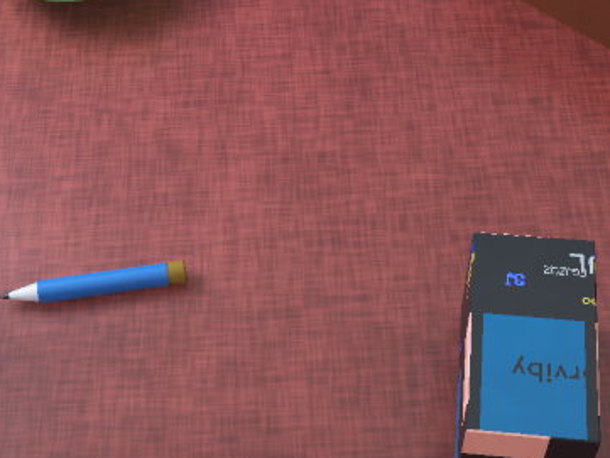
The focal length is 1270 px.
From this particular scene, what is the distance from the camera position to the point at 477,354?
62.2 centimetres

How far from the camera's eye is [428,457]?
67.3 cm

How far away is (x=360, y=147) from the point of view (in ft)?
2.613

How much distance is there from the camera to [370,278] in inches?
29.12

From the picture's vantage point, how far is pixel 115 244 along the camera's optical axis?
0.757m

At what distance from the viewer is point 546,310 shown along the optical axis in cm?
63.5

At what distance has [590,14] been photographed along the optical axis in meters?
0.832

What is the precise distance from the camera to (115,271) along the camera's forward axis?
0.731m

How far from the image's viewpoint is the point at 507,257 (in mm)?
654

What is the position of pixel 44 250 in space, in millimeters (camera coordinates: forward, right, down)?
(755, -156, 13)

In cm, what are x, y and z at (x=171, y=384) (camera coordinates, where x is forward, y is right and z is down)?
(70.1, -7.4, 8.6)

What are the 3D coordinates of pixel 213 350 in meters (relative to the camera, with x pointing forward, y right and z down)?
(0.713, -0.052, 0.069)
